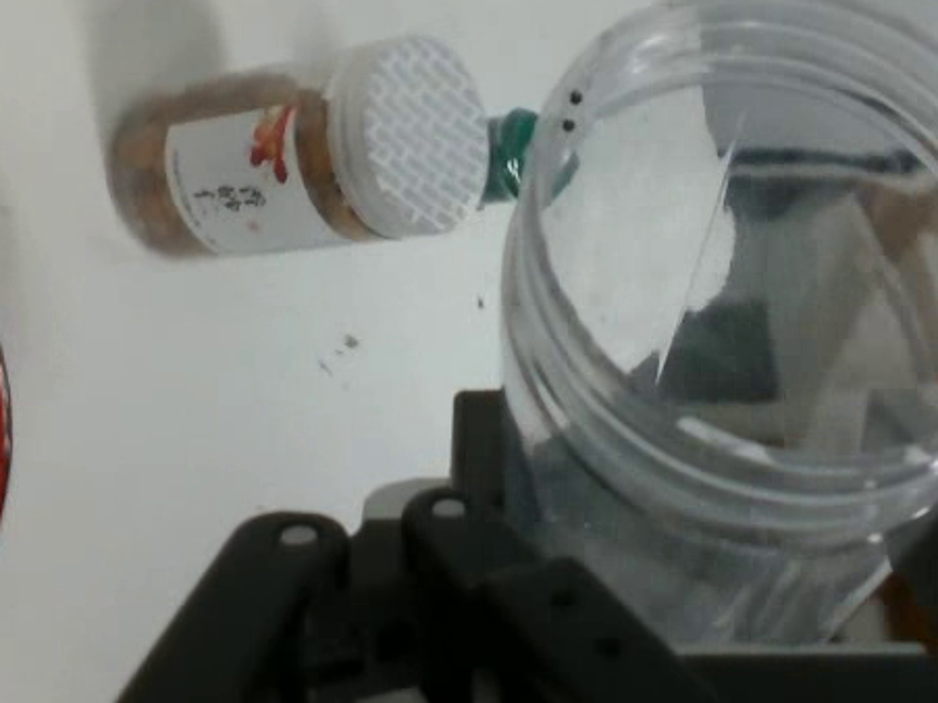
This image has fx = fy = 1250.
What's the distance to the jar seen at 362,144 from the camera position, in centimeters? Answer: 37 cm
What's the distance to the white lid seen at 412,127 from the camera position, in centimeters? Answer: 39 cm
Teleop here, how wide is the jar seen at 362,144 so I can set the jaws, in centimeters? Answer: 6 cm
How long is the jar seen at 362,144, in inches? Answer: 5 in
